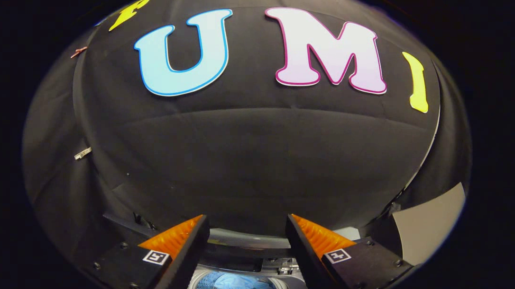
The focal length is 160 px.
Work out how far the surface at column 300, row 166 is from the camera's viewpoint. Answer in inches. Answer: It's 19.0 inches away.
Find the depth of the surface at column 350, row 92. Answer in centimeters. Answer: Looks like 35.7 centimeters.
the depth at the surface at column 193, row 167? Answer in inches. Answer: Around 20.0 inches.
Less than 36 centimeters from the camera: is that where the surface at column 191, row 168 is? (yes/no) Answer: No
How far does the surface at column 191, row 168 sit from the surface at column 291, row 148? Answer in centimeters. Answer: Estimated: 34.5 centimeters.
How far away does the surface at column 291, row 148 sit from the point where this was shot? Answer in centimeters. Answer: The camera is 45.3 centimeters from the surface at column 291, row 148.
